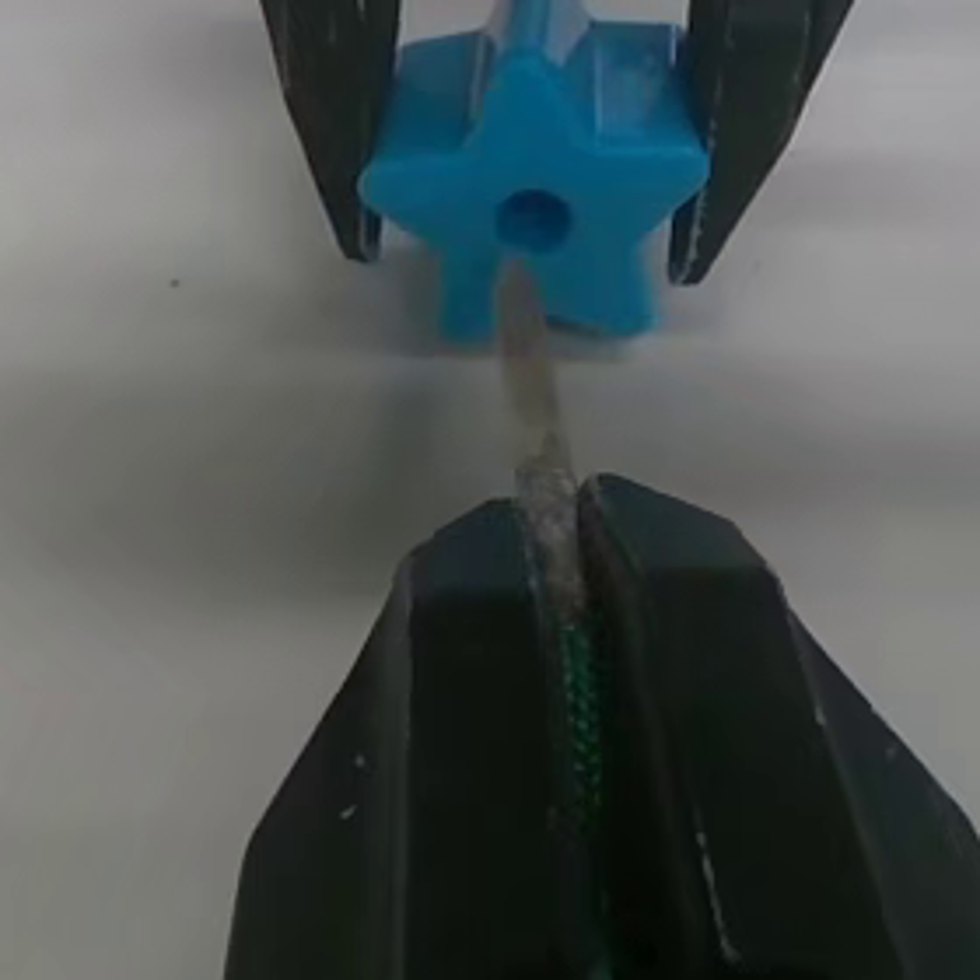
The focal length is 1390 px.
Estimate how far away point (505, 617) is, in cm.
7.6
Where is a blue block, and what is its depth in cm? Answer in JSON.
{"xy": [540, 134], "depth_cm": 12.6}
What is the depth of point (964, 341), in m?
0.144
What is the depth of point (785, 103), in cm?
12.7
